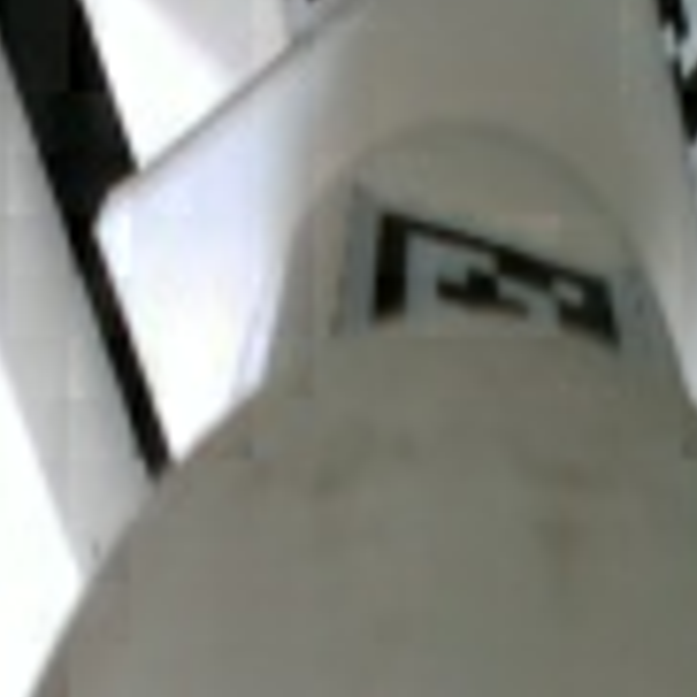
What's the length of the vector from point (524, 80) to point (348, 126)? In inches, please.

0.7 in

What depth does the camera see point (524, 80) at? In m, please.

0.116 m

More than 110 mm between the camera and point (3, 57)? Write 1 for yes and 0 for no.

1

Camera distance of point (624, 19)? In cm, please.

11.4 cm

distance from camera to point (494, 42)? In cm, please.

11.5 cm

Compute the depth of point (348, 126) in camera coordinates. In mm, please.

118 mm

